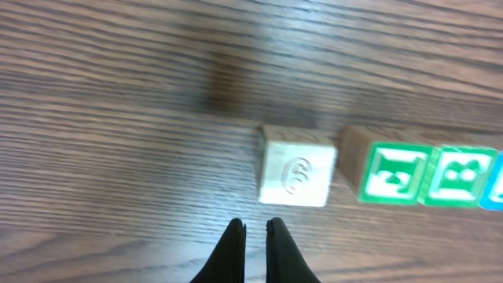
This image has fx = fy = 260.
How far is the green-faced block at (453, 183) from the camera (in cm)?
12.0
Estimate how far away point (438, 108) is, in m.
0.136
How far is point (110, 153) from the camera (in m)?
0.136
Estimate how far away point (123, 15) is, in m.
0.116
